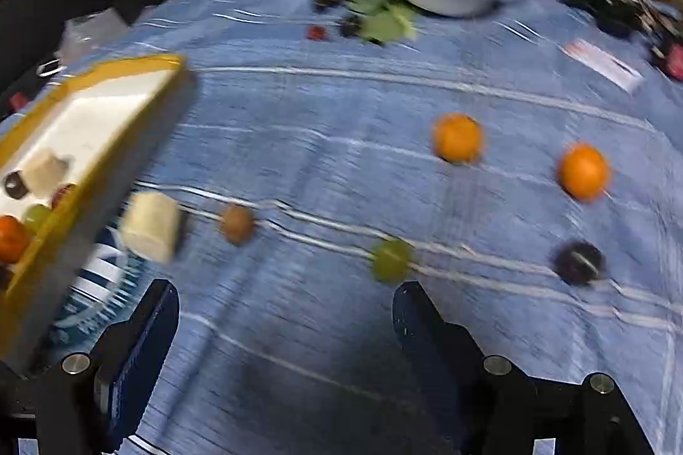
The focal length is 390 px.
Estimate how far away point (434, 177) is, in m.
0.23
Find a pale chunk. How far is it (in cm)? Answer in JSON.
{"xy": [151, 225], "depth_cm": 21.6}
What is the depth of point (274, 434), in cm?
14.7
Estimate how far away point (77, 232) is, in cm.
22.4
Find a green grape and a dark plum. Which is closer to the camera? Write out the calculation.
Green grape: pixel (393, 257), depth: about 17.8 cm
Dark plum: pixel (579, 262), depth: about 15.1 cm
Compare the depths: 15.1 < 17.8
Closer: dark plum
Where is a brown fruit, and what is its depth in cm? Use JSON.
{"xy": [238, 223], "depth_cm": 21.8}
